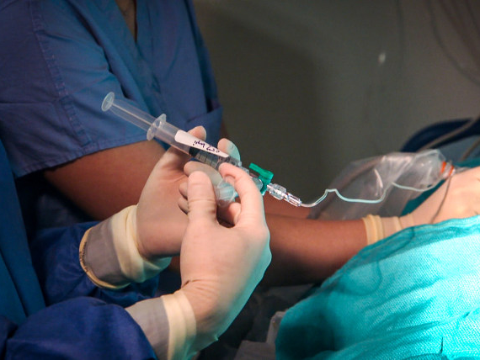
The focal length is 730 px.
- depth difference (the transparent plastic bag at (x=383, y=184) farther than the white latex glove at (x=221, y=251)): 31.4 centimetres.
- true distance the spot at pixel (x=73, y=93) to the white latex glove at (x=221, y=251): 25.5 centimetres.
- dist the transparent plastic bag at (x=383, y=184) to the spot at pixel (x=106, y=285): 40.3 centimetres.
